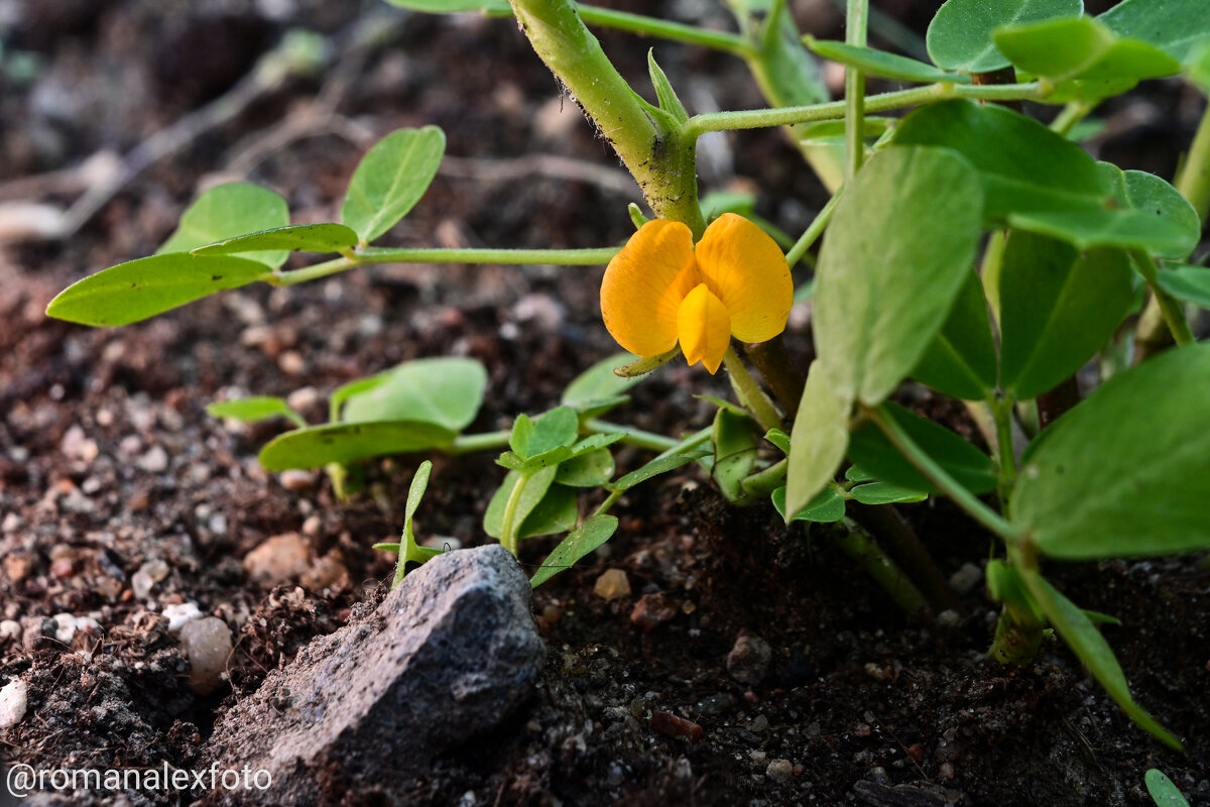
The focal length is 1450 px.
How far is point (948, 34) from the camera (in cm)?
12.0
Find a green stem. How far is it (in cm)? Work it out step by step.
Position in the image: (871, 107)
Endpoints: (683, 128), (1049, 89)
Size in the image = sqrt((1049 - 683)**2 + (128 - 89)**2) = 368 px
True size ~ 2.9 cm
Depth = focal length * true size / size in the image = 1450 * 2.9 / 368 = 11.4 cm
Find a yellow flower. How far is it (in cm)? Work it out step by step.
Position in the image: (696, 291)
Endpoints: (601, 301), (788, 278)
Size in the image = sqrt((788 - 601)**2 + (301 - 278)**2) = 188 px
True size ~ 1.5 cm
Depth = focal length * true size / size in the image = 1450 * 1.5 / 188 = 11.6 cm
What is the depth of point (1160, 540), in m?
0.092
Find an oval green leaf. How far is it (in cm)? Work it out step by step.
Position in the image: (891, 268)
Endpoints: (795, 508), (938, 150)
Size in the image = sqrt((938 - 795)**2 + (508 - 150)**2) = 386 px
True size ~ 2.6 cm
Depth = focal length * true size / size in the image = 1450 * 2.6 / 386 = 9.8 cm
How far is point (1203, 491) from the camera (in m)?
0.092
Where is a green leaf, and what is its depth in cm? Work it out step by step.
Position in the image: (1051, 180)
Endpoints: (909, 117), (1196, 241)
Size in the image = sqrt((1196 - 909)**2 + (241 - 117)**2) = 313 px
True size ~ 2.2 cm
Depth = focal length * true size / size in the image = 1450 * 2.2 / 313 = 10.2 cm
